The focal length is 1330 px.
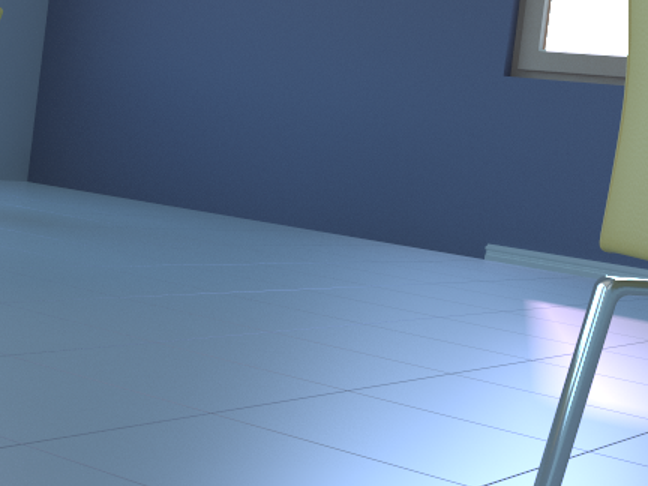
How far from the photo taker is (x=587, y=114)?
5013 mm

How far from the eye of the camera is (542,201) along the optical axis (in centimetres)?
511

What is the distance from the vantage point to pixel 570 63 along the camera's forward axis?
5.09 metres

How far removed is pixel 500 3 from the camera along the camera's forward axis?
519 centimetres

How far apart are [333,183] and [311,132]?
0.25 m

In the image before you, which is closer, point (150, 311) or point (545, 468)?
point (545, 468)

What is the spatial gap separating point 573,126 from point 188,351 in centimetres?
309

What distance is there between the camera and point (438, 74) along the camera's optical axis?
533 centimetres

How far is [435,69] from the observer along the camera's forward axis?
17.5ft

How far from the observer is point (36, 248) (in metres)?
3.54

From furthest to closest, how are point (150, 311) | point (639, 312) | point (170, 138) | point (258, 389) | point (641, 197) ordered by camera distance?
point (170, 138) > point (639, 312) > point (150, 311) > point (258, 389) > point (641, 197)

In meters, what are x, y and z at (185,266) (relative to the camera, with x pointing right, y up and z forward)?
(-0.37, -0.06, 3.58)

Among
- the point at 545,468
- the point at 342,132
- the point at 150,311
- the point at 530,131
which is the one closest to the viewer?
the point at 545,468

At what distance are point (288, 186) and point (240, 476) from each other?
4.25 m

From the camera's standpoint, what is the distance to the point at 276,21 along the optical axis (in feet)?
18.9

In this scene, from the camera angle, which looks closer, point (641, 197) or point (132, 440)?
point (641, 197)

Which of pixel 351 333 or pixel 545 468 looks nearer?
pixel 545 468

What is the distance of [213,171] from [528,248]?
153 centimetres

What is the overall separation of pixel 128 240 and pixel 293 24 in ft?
6.29

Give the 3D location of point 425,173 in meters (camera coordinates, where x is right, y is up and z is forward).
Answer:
(0.40, 0.28, 5.37)

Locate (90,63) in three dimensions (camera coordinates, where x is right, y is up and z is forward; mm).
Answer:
(-1125, 864, 6320)

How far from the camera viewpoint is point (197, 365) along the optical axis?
213cm

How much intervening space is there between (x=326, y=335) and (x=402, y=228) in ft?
9.18
